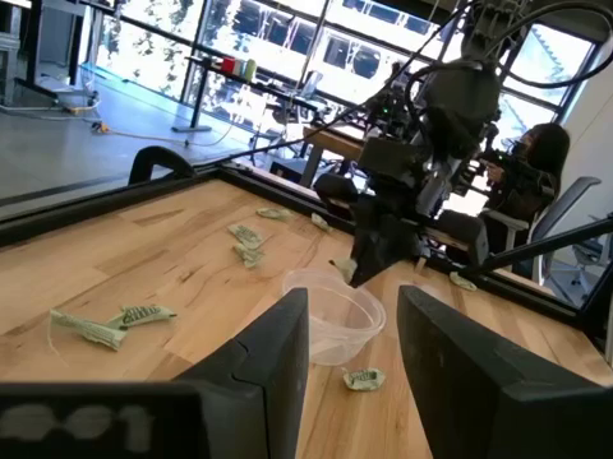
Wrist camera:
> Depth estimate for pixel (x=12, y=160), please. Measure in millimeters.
2706 mm
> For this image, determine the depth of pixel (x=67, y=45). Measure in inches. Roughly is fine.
174 in
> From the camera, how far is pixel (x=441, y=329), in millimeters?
77 mm
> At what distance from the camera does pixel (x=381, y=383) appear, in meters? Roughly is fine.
0.38 m
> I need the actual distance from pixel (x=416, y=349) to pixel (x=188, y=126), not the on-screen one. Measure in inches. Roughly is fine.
185 in
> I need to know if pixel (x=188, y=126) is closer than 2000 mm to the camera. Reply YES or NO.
NO
